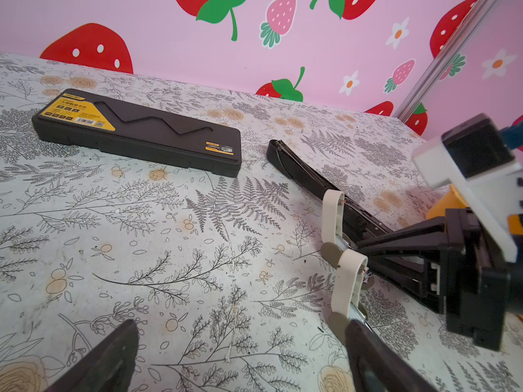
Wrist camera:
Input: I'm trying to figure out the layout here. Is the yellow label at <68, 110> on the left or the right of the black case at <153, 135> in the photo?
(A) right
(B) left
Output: B
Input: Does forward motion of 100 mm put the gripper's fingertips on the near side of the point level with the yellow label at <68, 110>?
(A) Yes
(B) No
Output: A
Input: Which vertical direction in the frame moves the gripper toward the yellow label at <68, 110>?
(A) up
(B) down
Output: A
